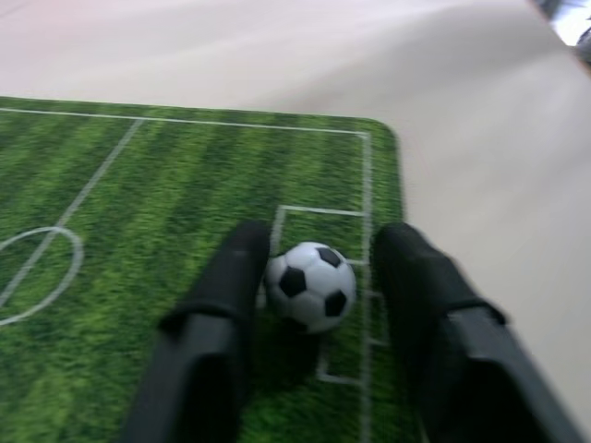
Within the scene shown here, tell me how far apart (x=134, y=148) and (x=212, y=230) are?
0.07 m

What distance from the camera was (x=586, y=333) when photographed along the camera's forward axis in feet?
0.33

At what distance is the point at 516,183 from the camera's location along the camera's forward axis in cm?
14.4

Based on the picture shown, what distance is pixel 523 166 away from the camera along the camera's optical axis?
151 millimetres

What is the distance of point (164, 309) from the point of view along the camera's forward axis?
110mm

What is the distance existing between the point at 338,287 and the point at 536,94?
16.9cm

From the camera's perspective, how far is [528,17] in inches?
10.29

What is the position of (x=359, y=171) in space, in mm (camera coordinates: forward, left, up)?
(151, -27, 21)

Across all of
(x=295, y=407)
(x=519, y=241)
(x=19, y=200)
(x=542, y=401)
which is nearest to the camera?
(x=542, y=401)

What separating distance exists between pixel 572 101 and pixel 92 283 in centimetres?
23.4

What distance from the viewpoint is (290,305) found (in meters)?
0.10

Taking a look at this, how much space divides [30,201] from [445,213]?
0.542 feet

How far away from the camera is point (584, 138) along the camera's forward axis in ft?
0.53

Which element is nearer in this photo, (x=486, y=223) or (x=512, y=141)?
(x=486, y=223)

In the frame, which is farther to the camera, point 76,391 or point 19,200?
point 19,200

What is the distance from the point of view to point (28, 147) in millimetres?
178

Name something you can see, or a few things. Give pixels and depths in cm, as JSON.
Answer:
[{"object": "soccer ball", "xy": [309, 286], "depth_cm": 10.0}]

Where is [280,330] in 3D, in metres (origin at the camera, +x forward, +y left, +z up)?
(0.102, 0.004, -0.030)
